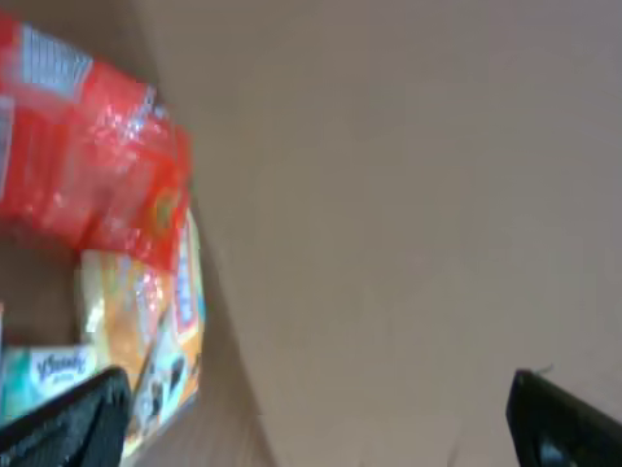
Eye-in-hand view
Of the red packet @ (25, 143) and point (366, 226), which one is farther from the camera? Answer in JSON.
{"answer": "point (366, 226)"}
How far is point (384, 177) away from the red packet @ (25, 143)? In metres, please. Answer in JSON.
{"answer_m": 0.292}
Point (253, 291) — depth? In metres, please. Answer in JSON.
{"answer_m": 0.478}
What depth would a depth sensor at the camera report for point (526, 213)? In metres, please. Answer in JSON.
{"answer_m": 0.394}
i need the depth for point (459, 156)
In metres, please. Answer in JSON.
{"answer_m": 0.383}
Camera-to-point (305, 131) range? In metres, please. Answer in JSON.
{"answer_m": 0.398}
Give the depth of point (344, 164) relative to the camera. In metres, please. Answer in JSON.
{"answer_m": 0.404}
